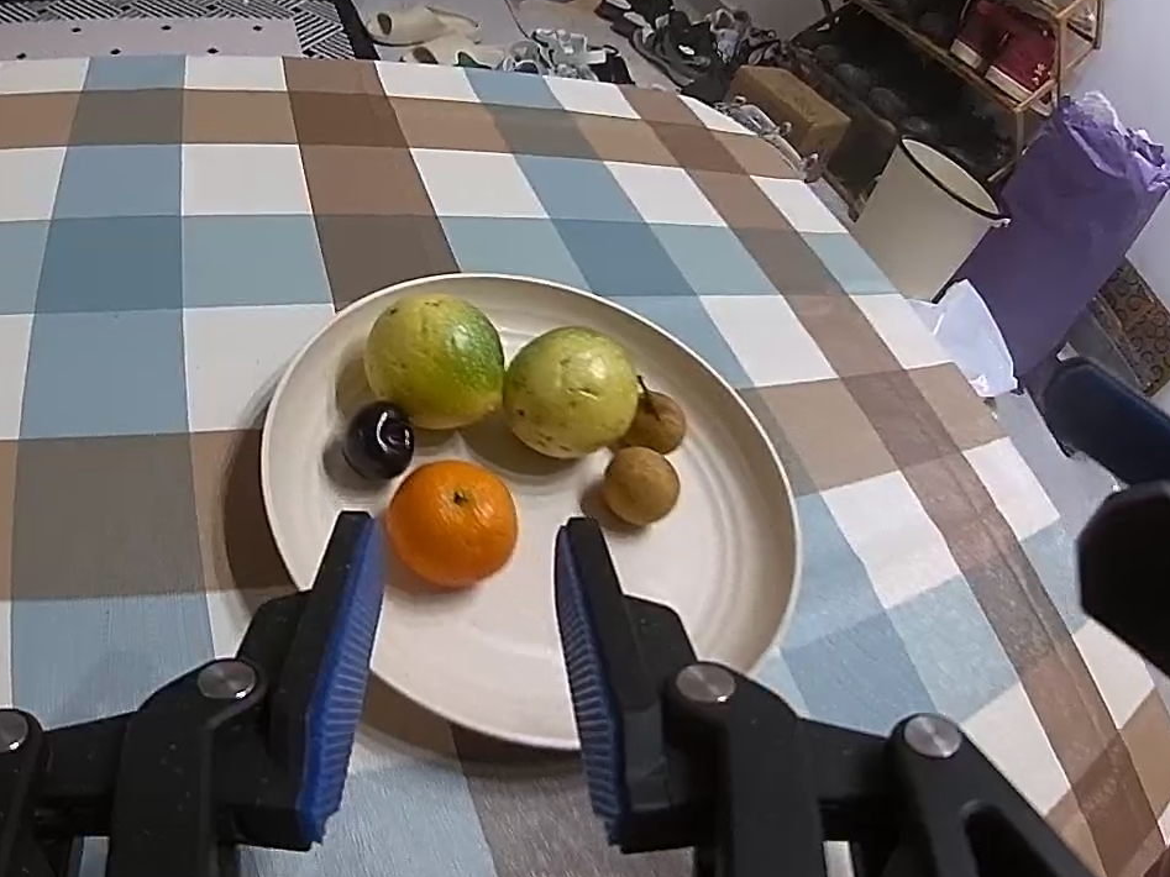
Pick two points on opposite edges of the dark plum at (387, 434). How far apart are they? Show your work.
True span ≈ 2.7 cm
Endpoints: (352, 469), (406, 416)
Span in pixels = √((406 − 352)² + (469 − 416)²) = 76 px
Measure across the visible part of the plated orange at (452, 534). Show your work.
True span ≈ 4.4 cm
Endpoints: (439, 458), (463, 590)
Span in pixels = √((463 − 439)² + (590 − 458)²) = 134 px
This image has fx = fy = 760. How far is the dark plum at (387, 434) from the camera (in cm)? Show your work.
Distance from the camera = focal length × true span / span in pixels = 760 × 2.7 / 76 = 27.0 cm
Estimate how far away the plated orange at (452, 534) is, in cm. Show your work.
Distance from the camera = focal length × true span / span in pixels = 760 × 4.4 / 134 = 25.0 cm
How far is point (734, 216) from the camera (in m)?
0.490
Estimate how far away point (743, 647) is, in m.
0.241
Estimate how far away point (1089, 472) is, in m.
1.203
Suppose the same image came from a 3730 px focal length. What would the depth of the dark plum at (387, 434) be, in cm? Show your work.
Distance from the camera = focal length × true span / span in pixels = 3730 × 2.7 / 76 = 132.5 cm
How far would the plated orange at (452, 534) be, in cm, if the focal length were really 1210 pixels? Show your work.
Distance from the camera = focal length × true span / span in pixels = 1210 × 4.4 / 134 = 39.7 cm
